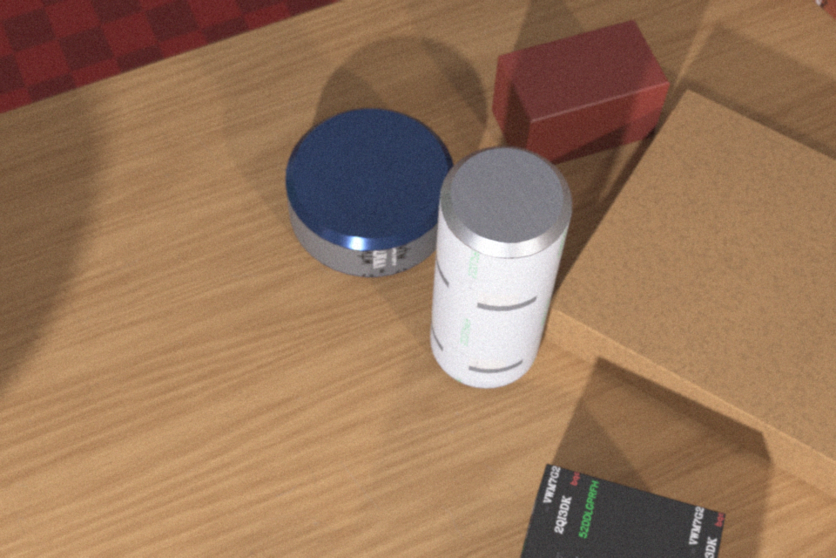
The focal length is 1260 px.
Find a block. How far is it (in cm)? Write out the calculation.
Pixel: (580, 93)
Endpoints: (495, 118), (663, 73)
Apparent size = sqrt((663 - 495)^2 + (118 - 73)^2) = 174 px
Real size: about 9.2 cm
Depth = focal length * real size / apparent size = 1260 * 9.2 / 174 = 66.6 cm
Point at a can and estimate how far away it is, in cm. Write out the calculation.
Pixel: (367, 191)
Endpoints: (347, 274), (381, 108)
Apparent size = sqrt((381 - 347)^2 + (274 - 108)^2) = 169 px
Real size: about 8.7 cm
Depth = focal length * real size / apparent size = 1260 * 8.7 / 169 = 64.9 cm
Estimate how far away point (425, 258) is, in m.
0.636
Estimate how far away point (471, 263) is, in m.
0.505
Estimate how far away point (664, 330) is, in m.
0.589
